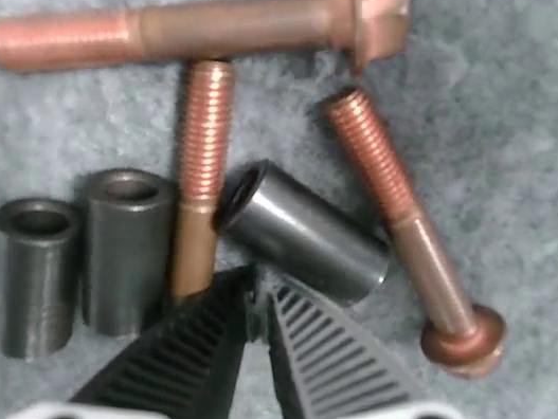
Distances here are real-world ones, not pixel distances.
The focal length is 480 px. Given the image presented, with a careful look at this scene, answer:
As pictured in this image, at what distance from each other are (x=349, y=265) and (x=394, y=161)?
2.3 centimetres

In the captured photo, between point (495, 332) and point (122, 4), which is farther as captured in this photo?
point (495, 332)

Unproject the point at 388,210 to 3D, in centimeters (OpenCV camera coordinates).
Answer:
(2.3, 0.0, 9.9)

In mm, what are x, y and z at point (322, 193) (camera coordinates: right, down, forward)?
(10, -4, 106)

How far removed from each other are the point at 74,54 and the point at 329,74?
1.84 inches

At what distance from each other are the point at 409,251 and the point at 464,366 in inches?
1.25

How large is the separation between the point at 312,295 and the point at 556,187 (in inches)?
2.28

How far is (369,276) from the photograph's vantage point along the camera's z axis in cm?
9.9

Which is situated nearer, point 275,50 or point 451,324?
point 275,50

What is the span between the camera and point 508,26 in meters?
0.09

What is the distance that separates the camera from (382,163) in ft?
0.31

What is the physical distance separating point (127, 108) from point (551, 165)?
0.292 ft

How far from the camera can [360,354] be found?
9.0 centimetres

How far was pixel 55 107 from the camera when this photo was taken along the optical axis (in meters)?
0.10

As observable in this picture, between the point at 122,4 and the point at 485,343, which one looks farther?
the point at 485,343

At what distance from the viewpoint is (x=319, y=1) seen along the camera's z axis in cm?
7.7

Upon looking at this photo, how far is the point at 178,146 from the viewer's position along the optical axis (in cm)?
10.0

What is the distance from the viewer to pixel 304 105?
0.10 meters

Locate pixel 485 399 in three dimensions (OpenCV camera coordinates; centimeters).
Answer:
(5.9, 5.4, 13.8)

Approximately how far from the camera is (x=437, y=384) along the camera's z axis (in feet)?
0.44
